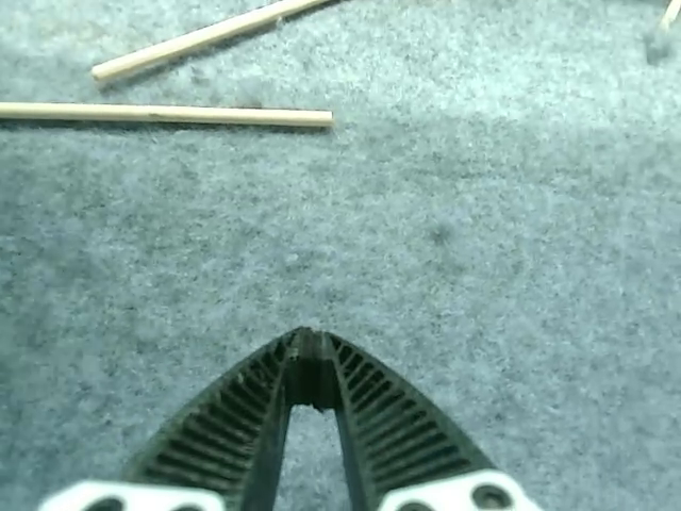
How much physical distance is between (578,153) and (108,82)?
0.650 feet

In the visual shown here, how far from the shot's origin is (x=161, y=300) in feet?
0.533

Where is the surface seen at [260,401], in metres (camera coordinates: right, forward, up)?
(-0.019, 0.100, -0.030)

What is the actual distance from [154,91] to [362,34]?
0.094 meters

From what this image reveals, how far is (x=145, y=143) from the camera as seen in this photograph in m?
0.184

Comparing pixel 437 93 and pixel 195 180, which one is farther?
pixel 437 93

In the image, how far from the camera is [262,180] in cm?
18.4

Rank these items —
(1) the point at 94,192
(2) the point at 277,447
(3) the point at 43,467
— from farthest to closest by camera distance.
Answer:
(1) the point at 94,192
(3) the point at 43,467
(2) the point at 277,447

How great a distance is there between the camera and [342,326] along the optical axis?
6.57 inches

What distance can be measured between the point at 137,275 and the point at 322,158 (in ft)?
0.267

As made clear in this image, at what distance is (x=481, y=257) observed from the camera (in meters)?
0.184

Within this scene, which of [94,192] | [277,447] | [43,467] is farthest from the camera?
[94,192]

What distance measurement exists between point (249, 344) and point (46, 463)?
0.219ft

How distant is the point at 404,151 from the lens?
198 mm

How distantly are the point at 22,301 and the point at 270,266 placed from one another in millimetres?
80

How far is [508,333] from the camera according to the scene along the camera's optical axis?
0.571 ft

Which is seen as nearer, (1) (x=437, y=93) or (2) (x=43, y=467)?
(2) (x=43, y=467)

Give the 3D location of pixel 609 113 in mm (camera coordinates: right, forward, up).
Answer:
(118, 222, 66)

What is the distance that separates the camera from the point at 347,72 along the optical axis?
0.689ft

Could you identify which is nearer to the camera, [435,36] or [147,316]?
[147,316]

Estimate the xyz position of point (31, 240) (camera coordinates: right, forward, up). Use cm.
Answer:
(-10.9, 16.4, 0.6)

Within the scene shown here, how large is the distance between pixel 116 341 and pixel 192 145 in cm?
7.8

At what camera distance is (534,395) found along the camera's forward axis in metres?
0.166
